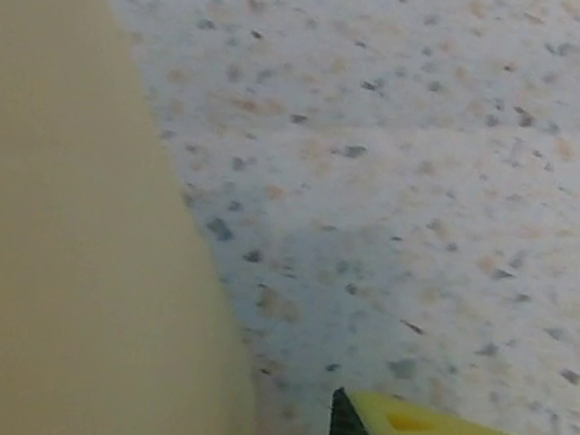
### Give the depth of the spot at (120, 60) relative to the camera. Reply in plain English.
The range from the camera to the spot at (120, 60) is 0.116 m.

### how about the spot at (513, 162), is it farther than 0.06 m from the camera
Yes.

### Find the real distance, not the image one, between the spot at (271, 432) and the spot at (176, 200). Reply in plain English.
The 3D distance between the spot at (271, 432) and the spot at (176, 200) comes to 0.044 m.

### Camera-to-spot at (392, 357) range? Reply in plain English.
Measured from the camera, the spot at (392, 357) is 0.110 m away.

### Estimate how far from the lens the spot at (84, 80) is. Reply in plain English.
In camera coordinates, the spot at (84, 80) has a depth of 0.101 m.

### Estimate the camera's range to the spot at (271, 432). Reply in plain English.
Seen from the camera, the spot at (271, 432) lies at a depth of 0.109 m.

